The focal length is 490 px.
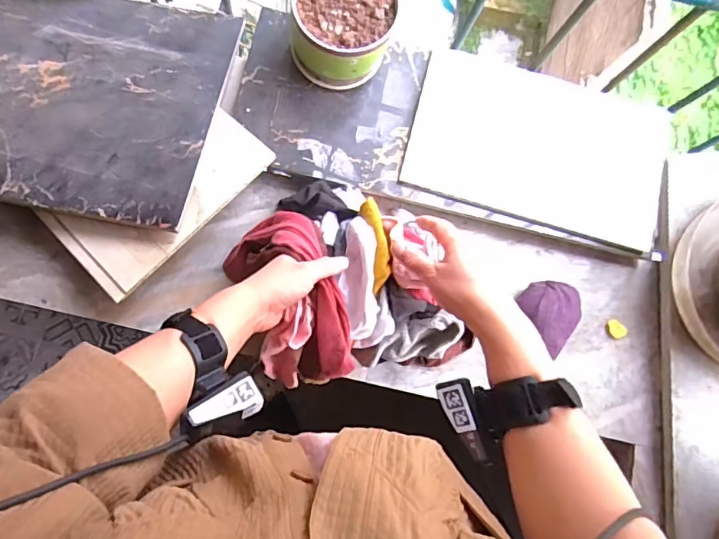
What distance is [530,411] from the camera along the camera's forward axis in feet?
1.276

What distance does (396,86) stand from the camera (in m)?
0.681

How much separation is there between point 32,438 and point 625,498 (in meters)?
0.395

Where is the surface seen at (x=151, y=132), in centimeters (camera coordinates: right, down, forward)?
(-26.4, -17.4, 59.4)

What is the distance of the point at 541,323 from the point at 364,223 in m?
0.255

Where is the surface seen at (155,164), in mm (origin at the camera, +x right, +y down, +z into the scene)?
(-251, -129, 577)

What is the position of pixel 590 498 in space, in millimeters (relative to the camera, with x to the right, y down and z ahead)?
(156, 156, 361)

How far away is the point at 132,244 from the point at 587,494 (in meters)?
0.513

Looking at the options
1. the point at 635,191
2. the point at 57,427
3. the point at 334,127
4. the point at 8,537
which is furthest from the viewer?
the point at 635,191

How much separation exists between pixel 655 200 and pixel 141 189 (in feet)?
2.213

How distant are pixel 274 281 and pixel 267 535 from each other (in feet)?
0.868

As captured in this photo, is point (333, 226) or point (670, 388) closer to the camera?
point (333, 226)

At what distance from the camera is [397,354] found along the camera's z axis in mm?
598

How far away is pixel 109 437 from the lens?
1.027ft

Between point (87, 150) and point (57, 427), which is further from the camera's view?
point (87, 150)

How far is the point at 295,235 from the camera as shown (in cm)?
53.4

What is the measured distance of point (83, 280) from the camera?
0.603m

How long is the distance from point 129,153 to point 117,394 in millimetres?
363

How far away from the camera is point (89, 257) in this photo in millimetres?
563

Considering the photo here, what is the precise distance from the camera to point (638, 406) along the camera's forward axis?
0.683m

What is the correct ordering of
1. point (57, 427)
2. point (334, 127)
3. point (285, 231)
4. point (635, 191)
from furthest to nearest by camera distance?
1. point (635, 191)
2. point (334, 127)
3. point (285, 231)
4. point (57, 427)

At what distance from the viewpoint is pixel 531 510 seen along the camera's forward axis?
380 mm
